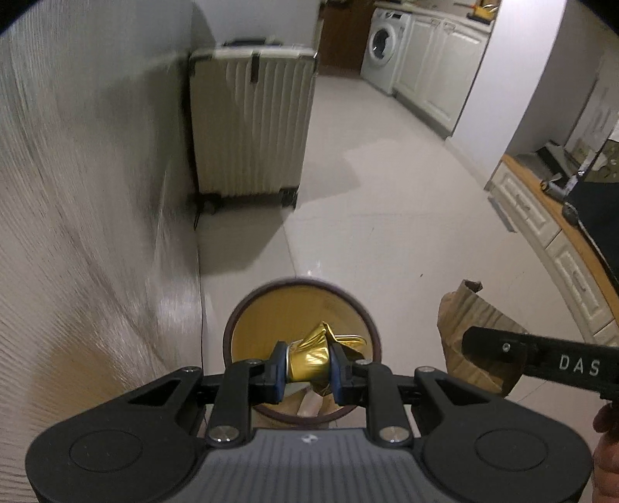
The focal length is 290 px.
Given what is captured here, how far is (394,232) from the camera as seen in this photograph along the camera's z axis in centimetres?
99.7

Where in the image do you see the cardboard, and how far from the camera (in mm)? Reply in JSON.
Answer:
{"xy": [456, 319], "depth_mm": 181}

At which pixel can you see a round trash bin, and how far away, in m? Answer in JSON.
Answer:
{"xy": [247, 309], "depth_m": 0.468}

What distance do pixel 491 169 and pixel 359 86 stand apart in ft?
4.994

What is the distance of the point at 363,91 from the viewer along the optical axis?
2047 millimetres

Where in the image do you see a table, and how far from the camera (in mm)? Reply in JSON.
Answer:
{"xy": [89, 216], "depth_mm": 166}

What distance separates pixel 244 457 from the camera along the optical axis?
0.052 m

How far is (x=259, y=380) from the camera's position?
9.6 centimetres

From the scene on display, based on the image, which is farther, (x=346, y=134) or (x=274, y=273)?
(x=346, y=134)

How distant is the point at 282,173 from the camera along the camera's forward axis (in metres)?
0.881

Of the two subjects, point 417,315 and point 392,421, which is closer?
point 392,421

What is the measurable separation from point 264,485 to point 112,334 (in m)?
0.214

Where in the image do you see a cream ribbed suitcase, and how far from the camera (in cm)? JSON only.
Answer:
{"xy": [252, 124], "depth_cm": 71.3}

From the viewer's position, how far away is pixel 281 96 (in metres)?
0.661

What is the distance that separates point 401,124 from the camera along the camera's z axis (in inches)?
66.53

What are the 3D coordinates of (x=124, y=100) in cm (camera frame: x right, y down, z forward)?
(-19.1, -18.8, 20.8)

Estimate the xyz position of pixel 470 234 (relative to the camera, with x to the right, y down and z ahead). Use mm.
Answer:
(681, -203, 1072)

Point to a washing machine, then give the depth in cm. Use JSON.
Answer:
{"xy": [381, 42], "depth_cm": 183.2}

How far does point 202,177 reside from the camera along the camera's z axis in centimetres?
81.5

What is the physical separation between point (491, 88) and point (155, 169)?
167.8cm

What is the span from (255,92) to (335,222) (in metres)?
0.514

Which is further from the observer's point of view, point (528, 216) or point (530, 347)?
point (528, 216)

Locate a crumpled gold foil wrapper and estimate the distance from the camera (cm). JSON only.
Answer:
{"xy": [315, 354], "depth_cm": 13.6}
